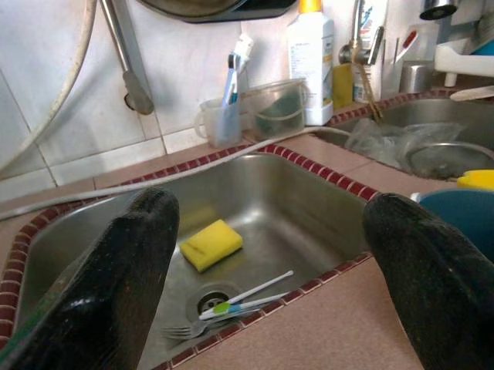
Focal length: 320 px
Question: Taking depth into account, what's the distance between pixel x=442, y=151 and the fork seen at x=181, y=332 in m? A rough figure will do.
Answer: 0.67 metres

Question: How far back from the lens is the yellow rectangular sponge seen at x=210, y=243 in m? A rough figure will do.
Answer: 0.54 metres

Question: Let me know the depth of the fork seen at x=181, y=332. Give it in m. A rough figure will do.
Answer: 0.43 metres

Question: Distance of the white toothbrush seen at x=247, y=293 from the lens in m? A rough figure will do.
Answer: 0.47 metres

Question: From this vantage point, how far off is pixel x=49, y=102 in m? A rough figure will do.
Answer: 0.47 metres

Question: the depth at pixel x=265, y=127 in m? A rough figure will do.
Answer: 0.55 metres

